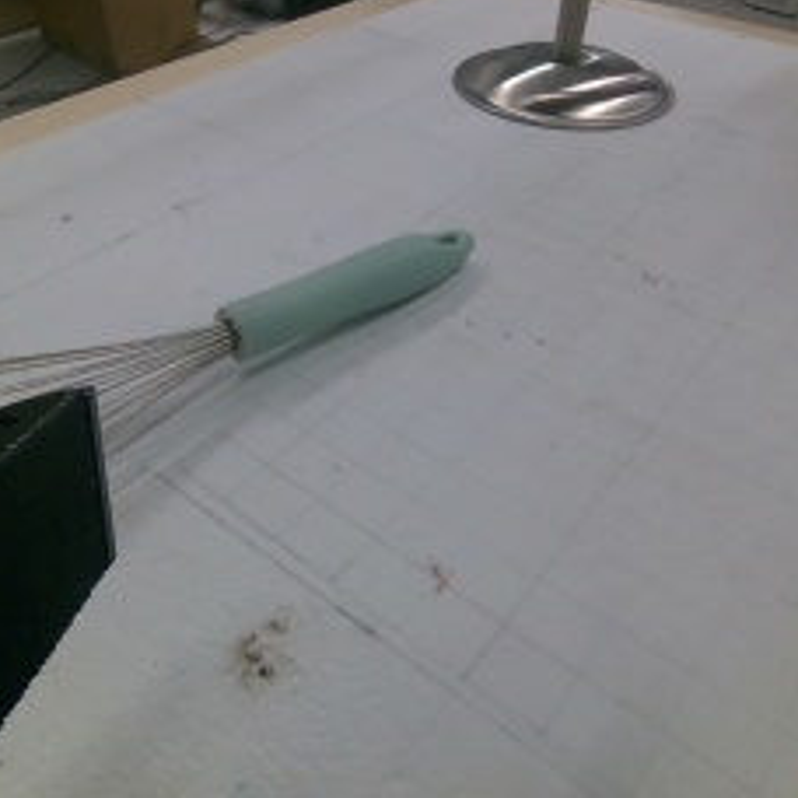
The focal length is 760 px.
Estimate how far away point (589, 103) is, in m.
0.48
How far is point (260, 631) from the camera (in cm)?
21.0
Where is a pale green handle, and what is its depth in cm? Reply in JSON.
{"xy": [414, 264], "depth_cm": 32.0}
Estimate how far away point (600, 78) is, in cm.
51.0
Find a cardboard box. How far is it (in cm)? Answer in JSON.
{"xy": [113, 1], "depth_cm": 210.9}
